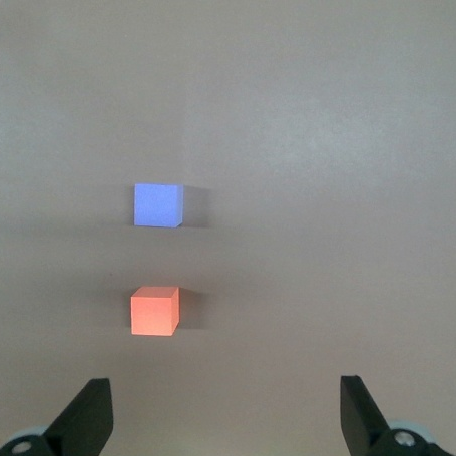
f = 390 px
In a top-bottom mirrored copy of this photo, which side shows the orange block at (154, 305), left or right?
left
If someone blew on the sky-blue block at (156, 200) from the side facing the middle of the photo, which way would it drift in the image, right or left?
left
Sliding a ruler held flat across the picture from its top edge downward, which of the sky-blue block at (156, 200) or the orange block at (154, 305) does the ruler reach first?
the sky-blue block
